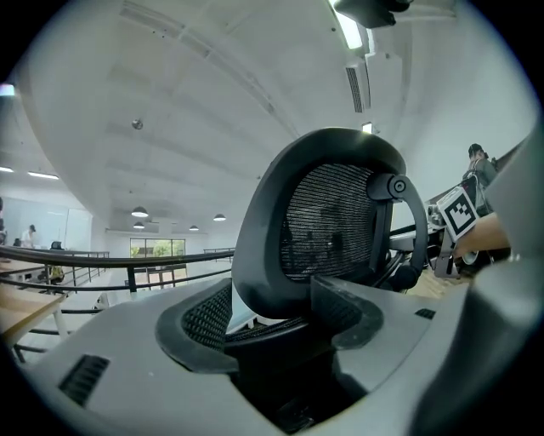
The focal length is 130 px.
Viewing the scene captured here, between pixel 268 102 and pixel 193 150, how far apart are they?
2.705 m

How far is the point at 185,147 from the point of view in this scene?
3.193 meters

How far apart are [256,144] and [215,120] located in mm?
1436

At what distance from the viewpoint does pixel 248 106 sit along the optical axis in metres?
2.402

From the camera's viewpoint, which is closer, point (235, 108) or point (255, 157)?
point (235, 108)

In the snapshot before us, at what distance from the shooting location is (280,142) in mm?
3736

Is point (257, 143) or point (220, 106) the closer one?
point (220, 106)

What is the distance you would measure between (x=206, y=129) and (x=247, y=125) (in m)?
1.126

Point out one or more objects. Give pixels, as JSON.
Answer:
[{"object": "railing", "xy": [127, 261]}]

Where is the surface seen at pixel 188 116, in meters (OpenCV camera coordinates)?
(-2.012, -2.440, 2.249)

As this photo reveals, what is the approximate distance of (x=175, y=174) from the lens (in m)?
4.275

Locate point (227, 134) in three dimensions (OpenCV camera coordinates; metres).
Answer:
(-1.270, -2.366, 3.117)

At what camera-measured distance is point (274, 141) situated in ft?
12.063

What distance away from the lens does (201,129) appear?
2.761m

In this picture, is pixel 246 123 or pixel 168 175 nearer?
pixel 246 123

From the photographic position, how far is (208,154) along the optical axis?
376.4 cm

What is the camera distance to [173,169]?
3972 millimetres

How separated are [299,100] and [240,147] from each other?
2.268 metres
